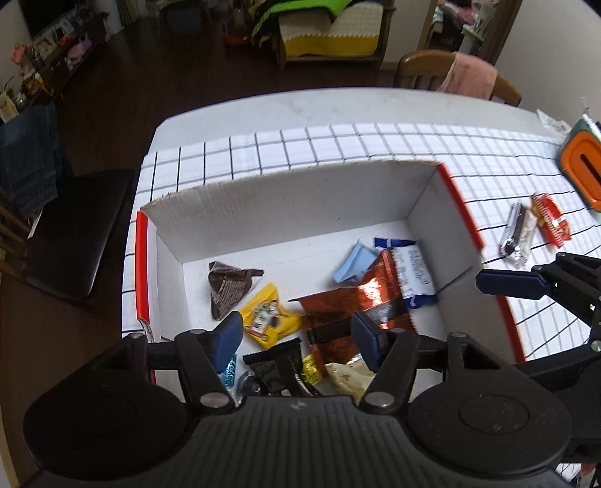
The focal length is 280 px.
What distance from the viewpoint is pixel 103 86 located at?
171.4 centimetres

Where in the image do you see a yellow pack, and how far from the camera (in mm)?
[269,319], 253 mm

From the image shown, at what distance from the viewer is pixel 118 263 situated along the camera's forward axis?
1.04m

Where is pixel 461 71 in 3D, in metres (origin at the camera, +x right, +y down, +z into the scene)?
(0.457, -0.498, 0.570)

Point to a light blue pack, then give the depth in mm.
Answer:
[355,263], 278 mm

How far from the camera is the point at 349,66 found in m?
1.72

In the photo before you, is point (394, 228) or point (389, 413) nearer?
point (389, 413)

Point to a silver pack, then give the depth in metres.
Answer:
[518,233], 0.311 metres

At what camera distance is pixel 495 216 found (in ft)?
1.14

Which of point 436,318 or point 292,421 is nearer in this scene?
point 292,421

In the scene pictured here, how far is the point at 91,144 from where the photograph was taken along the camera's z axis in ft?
4.53

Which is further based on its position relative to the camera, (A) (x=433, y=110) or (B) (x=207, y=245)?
(A) (x=433, y=110)

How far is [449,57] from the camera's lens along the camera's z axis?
0.55 meters

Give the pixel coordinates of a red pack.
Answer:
(550, 220)

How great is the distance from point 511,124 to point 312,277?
0.61 meters

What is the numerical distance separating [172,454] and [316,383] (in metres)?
0.22

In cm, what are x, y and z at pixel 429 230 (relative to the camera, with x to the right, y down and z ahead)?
(14.3, -2.1, 28.2)

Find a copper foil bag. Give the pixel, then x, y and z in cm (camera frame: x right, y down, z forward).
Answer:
(361, 300), at (5.2, 4.2, 22.3)

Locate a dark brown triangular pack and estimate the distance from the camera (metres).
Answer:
(229, 287), 0.258 metres

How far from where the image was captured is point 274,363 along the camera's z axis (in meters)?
0.23

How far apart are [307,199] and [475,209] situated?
0.876 ft

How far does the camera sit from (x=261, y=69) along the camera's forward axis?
66.04 inches

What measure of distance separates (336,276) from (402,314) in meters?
0.08
